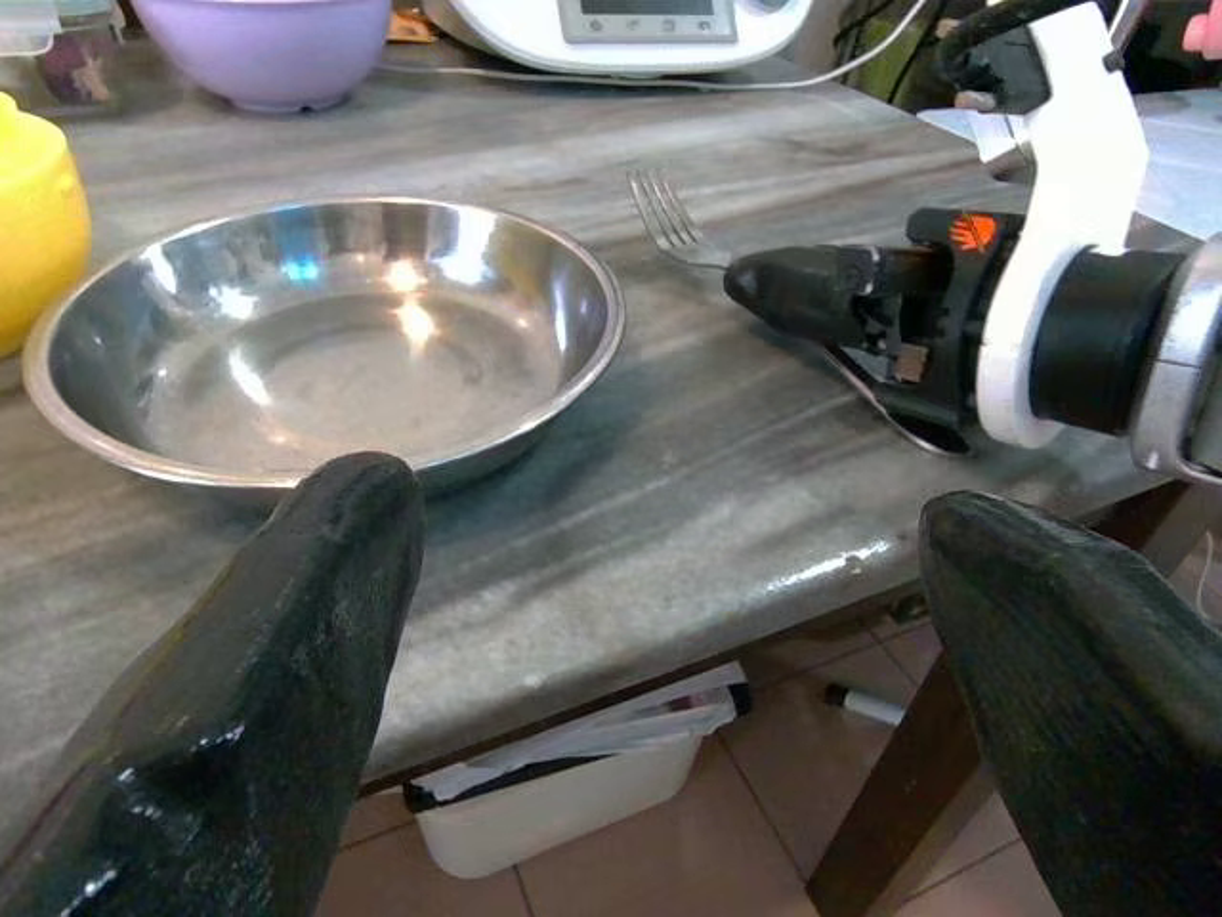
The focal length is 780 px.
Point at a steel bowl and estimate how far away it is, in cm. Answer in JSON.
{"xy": [325, 333], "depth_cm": 26.7}
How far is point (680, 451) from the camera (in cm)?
24.0
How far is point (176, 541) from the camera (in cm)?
19.9
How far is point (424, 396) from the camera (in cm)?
24.9
